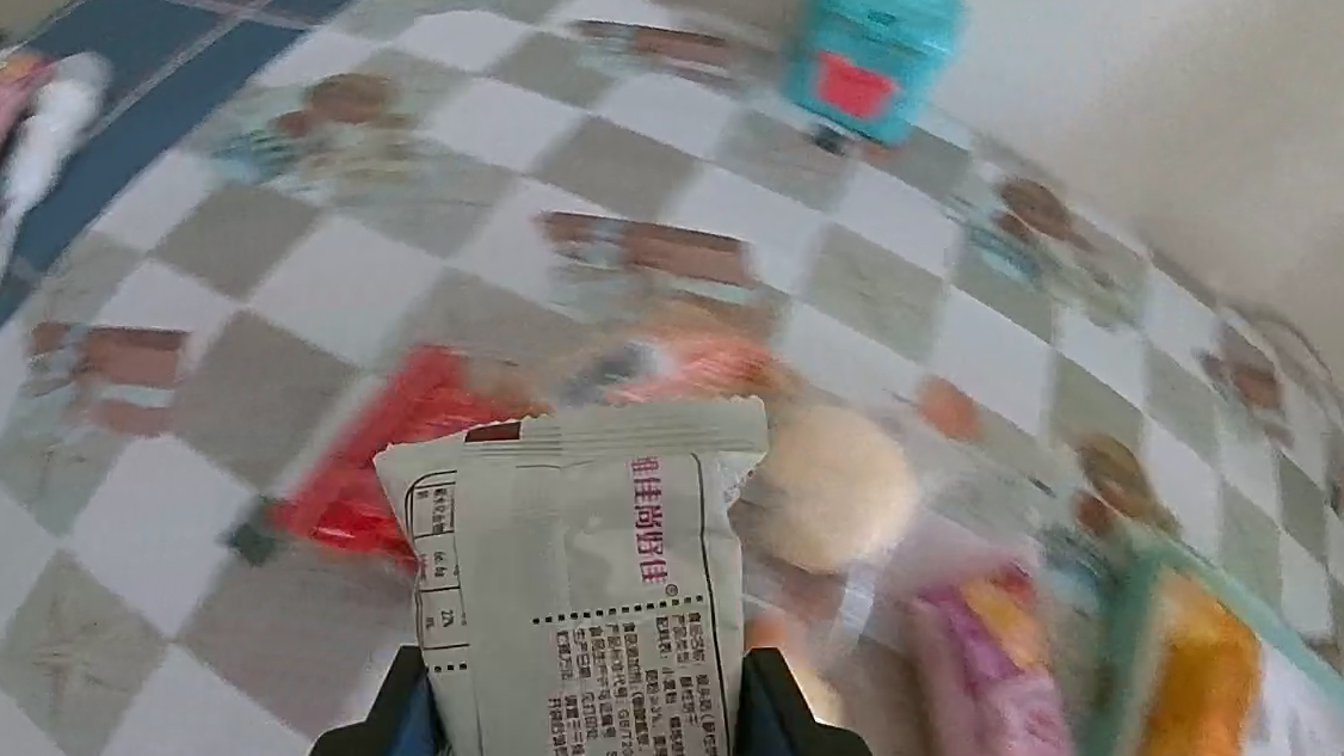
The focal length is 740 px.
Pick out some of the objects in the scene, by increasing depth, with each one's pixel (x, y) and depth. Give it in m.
red snack packet: [341, 504], 0.204 m
round beige bun: [842, 491], 0.223 m

